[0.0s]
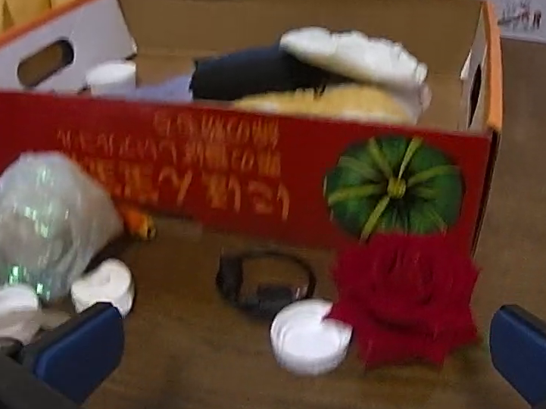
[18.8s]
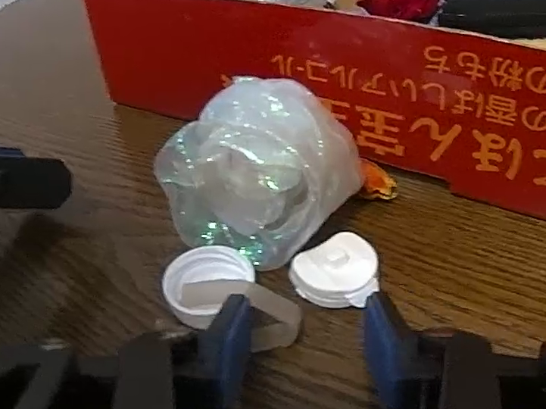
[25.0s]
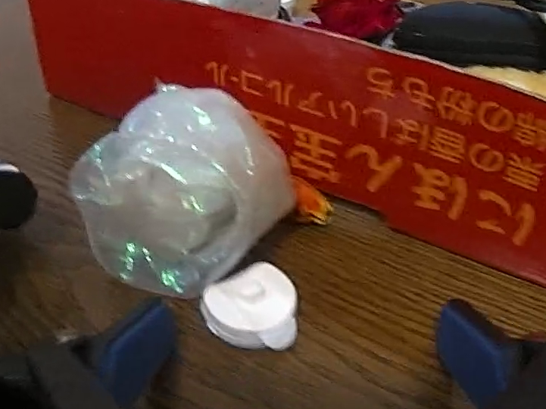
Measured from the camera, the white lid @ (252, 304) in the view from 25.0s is 16 cm away.
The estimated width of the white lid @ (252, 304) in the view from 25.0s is 3 cm.
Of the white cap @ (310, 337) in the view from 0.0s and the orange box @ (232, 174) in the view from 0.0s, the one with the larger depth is the orange box.
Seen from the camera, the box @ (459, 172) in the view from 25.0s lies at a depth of 17 cm.
